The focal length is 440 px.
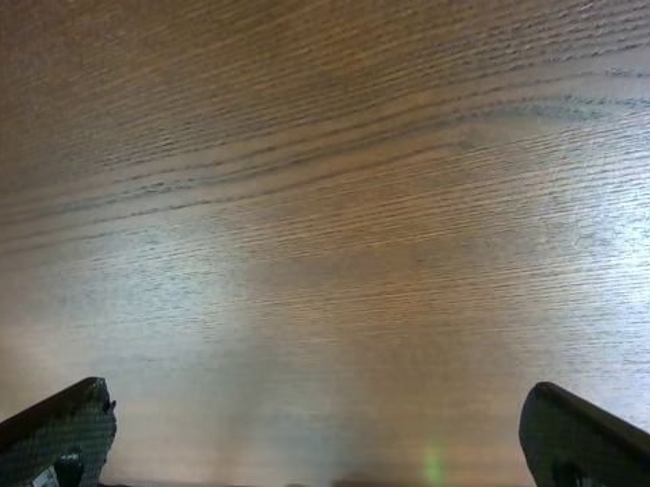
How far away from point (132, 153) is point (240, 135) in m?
0.060

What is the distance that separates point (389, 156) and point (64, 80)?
152 millimetres

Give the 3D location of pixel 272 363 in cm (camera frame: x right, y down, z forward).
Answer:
(-3.5, 8.0, 29.4)

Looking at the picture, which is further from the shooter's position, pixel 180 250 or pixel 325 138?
pixel 180 250

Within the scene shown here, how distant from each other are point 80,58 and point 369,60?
0.126 meters

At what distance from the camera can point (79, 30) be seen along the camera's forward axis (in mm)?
181

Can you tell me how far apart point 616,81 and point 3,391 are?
516mm

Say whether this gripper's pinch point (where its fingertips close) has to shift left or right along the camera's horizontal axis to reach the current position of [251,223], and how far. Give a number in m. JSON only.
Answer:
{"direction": "left", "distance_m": 0.036}

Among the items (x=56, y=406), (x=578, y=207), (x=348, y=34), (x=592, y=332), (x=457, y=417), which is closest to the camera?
(x=56, y=406)

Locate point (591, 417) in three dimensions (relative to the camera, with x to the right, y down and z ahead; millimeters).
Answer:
(45, 30, 75)

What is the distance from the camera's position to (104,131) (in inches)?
8.24

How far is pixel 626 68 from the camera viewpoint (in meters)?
0.153

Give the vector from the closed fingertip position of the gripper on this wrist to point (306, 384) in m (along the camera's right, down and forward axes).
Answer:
(-0.011, 0.062, 0.206)

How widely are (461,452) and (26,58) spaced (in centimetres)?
35.0

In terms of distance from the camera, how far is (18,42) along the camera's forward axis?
0.190 metres

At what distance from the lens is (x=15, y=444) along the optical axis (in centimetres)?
6.4

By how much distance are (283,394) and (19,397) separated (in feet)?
0.903

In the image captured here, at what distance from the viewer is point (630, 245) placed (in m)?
0.193

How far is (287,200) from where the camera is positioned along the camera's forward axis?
213mm

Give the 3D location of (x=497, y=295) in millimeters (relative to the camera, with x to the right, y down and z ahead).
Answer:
(87, 26, 223)

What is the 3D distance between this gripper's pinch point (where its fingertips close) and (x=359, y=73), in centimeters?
12.7

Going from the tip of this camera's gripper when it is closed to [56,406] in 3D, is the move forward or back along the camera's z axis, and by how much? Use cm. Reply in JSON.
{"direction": "back", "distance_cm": 1.9}

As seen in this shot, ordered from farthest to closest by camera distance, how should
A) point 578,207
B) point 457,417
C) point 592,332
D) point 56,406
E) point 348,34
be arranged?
point 457,417
point 592,332
point 578,207
point 348,34
point 56,406

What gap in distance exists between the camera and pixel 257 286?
0.829 feet

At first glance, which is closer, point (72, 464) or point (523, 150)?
point (72, 464)

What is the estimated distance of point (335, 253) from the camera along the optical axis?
0.227m

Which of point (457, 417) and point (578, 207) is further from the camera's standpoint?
point (457, 417)
